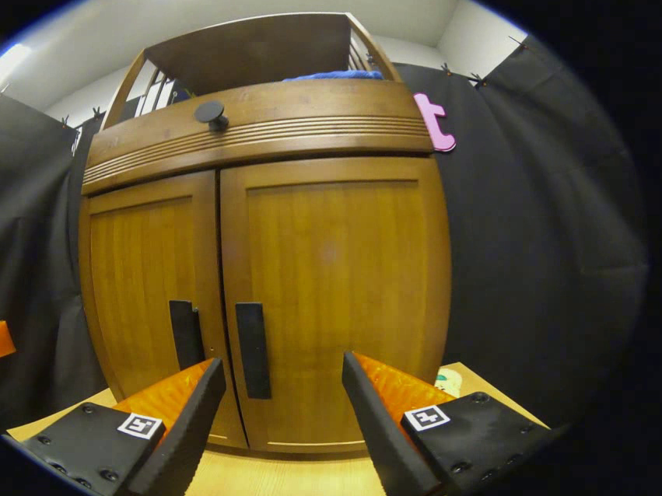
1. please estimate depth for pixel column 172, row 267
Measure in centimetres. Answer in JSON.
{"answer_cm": 29.9}
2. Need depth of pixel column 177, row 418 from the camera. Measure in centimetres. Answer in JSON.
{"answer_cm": 6.3}
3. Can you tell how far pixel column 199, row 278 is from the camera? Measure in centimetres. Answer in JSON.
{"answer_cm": 30.7}
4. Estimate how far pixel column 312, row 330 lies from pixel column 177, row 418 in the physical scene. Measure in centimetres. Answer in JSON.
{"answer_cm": 26.2}
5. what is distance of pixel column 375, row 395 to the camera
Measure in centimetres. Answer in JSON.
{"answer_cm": 9.7}
